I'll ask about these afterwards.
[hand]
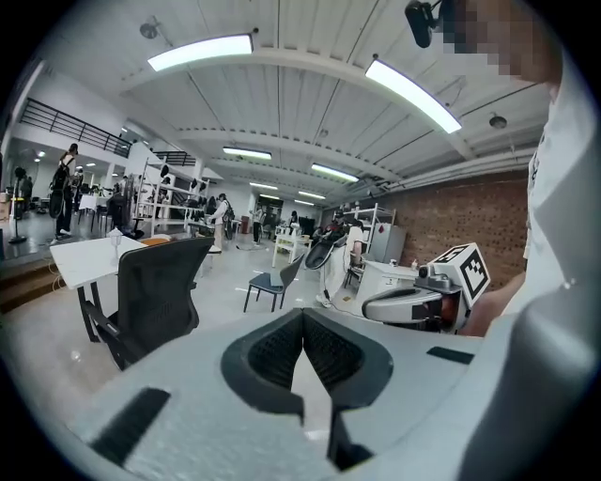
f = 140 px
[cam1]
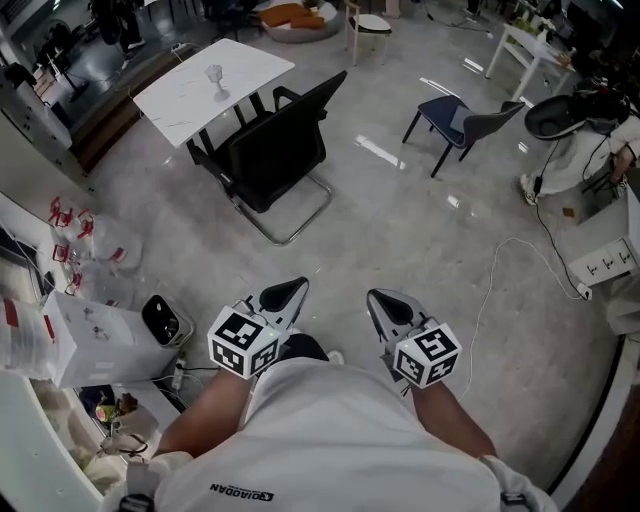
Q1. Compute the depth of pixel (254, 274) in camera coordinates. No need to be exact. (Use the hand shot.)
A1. 9 feet

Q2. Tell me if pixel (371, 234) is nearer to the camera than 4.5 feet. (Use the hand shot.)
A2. no

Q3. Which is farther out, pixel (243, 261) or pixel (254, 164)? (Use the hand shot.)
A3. pixel (254, 164)

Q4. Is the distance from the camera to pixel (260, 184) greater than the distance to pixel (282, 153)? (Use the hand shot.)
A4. yes

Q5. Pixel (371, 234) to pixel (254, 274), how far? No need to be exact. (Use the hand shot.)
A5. 9 feet

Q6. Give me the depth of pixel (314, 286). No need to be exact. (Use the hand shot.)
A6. 9 feet

